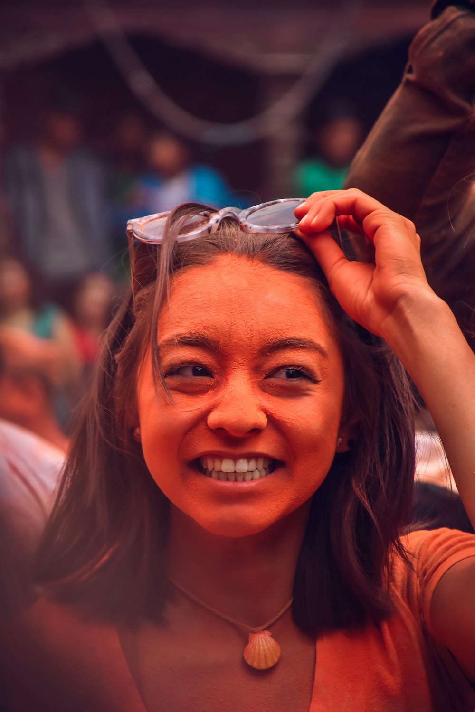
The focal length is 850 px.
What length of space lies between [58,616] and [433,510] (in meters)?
0.76

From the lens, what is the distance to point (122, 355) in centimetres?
136

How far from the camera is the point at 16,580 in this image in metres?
1.33

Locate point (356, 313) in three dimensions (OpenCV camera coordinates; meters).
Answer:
(0.18, -0.06, 1.26)

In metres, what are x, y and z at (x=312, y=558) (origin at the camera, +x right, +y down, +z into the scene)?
(0.12, 0.31, 1.33)

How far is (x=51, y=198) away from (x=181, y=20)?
1632 millimetres

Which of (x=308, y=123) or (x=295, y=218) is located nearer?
(x=295, y=218)

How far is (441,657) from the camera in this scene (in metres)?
1.29

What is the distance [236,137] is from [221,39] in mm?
885

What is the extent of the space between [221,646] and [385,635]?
0.82ft

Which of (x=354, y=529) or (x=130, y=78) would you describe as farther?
(x=130, y=78)

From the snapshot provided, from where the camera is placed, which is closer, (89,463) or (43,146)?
(89,463)

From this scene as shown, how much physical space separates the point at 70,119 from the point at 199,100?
152 centimetres

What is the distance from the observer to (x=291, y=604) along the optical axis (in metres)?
1.29

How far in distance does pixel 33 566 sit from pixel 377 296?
696mm

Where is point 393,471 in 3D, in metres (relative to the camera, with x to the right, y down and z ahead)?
(0.25, 0.18, 1.37)

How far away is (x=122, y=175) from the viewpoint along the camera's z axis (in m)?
6.58

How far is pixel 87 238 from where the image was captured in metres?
6.30

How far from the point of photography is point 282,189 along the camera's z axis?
20.8ft

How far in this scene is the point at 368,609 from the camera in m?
1.30

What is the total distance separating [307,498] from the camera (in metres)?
1.26
